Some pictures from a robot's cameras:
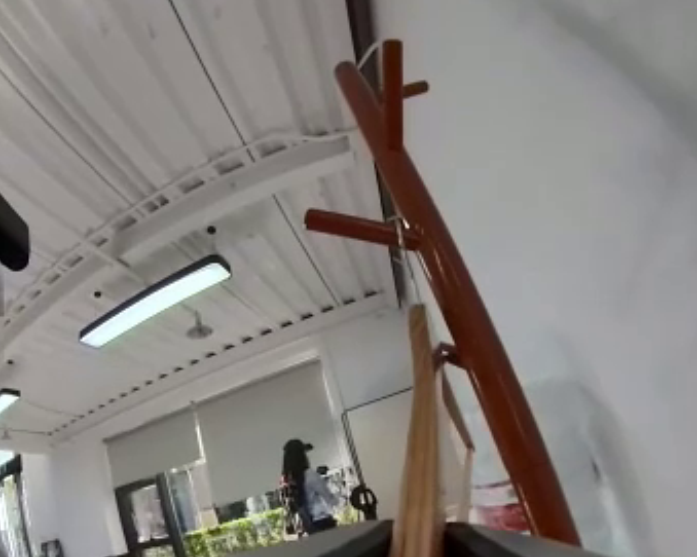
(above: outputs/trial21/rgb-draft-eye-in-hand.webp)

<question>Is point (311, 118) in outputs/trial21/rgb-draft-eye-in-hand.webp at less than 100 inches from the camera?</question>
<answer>yes</answer>
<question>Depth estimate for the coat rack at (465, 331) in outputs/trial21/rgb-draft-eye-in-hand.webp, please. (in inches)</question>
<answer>~8.2 inches</answer>
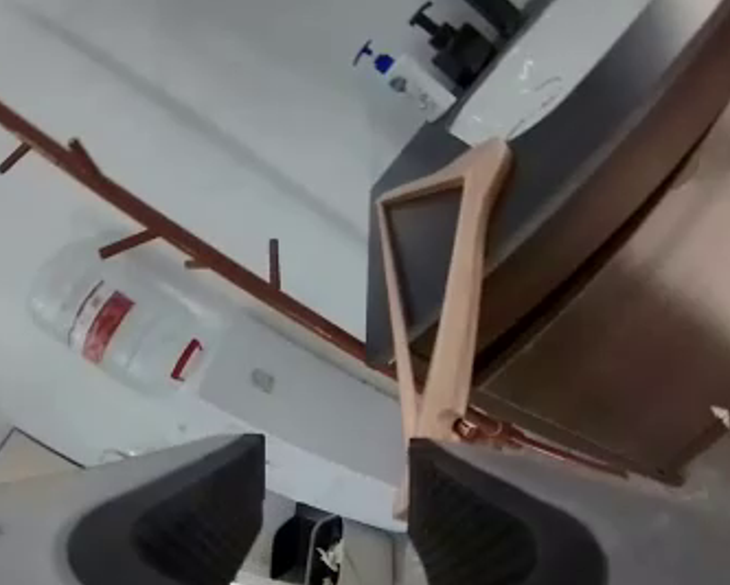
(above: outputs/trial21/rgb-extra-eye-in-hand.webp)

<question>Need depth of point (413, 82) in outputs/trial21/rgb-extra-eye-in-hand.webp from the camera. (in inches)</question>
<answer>~18.1 inches</answer>
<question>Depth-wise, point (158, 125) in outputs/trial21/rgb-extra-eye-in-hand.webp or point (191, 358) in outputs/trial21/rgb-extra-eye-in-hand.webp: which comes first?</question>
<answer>point (158, 125) in outputs/trial21/rgb-extra-eye-in-hand.webp</answer>
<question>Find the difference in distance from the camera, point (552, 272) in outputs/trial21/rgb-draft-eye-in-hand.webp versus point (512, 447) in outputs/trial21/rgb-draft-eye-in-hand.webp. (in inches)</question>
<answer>~12.1 inches</answer>
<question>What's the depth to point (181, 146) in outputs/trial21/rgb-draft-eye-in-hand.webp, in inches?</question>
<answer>~64.2 inches</answer>
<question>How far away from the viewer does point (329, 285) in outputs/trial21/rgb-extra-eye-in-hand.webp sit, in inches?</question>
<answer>~31.2 inches</answer>
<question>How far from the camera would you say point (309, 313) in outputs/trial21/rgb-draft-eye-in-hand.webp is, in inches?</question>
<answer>~133.1 inches</answer>
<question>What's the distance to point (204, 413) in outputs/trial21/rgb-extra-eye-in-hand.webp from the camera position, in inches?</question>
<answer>~24.7 inches</answer>
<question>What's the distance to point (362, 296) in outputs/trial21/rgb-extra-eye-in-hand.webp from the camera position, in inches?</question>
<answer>~31.8 inches</answer>
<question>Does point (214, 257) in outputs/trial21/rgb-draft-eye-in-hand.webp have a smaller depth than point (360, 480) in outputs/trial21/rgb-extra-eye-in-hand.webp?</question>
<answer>no</answer>
